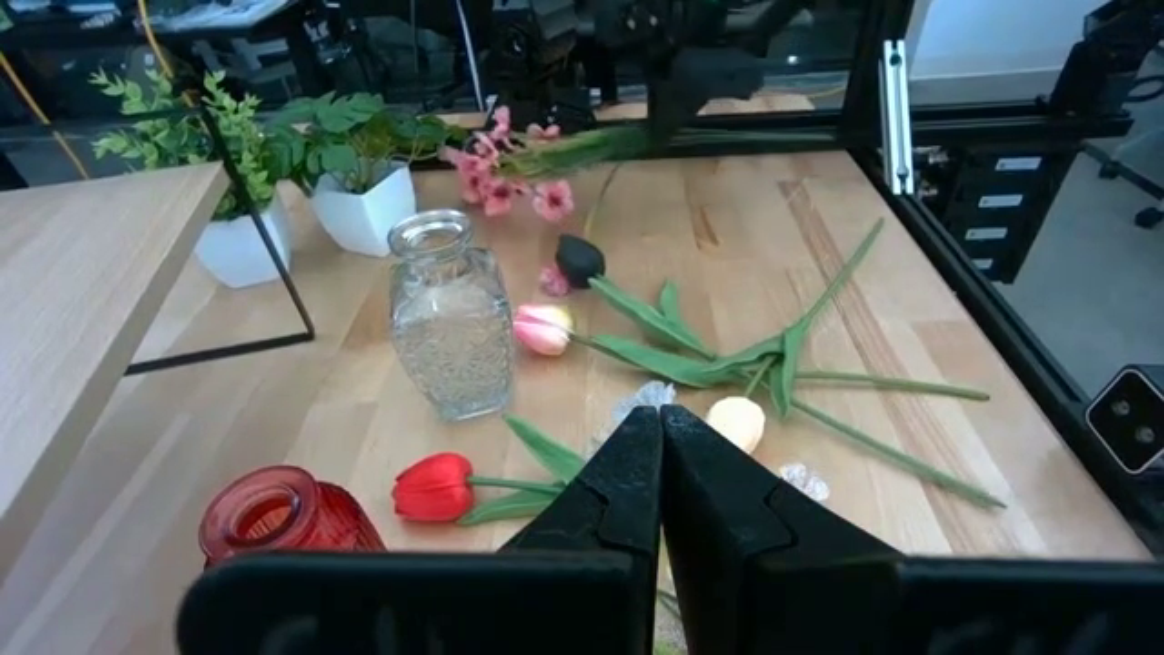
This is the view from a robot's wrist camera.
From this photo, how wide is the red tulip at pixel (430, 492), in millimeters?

43 millimeters or so.

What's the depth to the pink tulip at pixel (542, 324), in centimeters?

About 41.0 centimeters.

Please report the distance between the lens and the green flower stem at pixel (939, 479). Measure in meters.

The green flower stem at pixel (939, 479) sits about 0.328 meters away.

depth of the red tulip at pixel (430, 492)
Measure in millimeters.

Approximately 316 millimeters.

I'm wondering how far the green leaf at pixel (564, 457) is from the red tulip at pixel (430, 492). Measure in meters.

About 0.075 meters apart.

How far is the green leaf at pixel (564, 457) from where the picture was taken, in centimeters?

About 32.8 centimeters.

